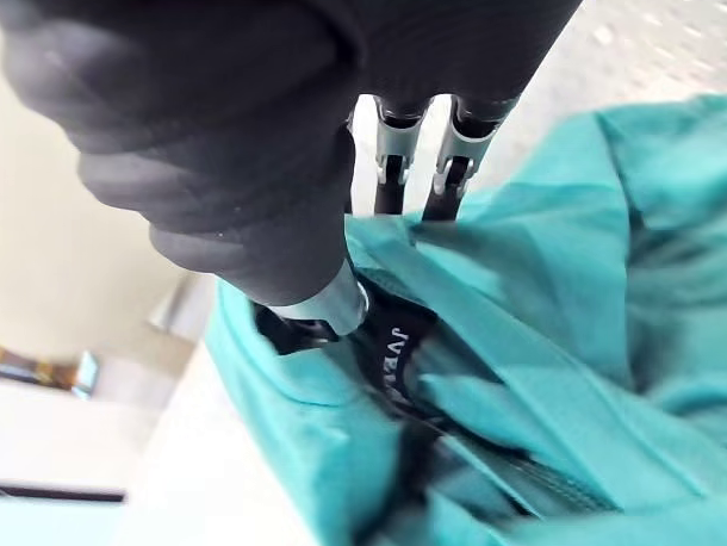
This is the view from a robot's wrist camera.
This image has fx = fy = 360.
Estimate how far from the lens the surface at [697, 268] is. 11.9 cm
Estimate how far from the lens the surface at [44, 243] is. 16.8 cm
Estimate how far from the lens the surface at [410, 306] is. 10.5 cm
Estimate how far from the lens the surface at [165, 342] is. 20.4 cm
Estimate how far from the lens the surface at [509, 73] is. 7.5 cm
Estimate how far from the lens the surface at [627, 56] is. 15.3 cm
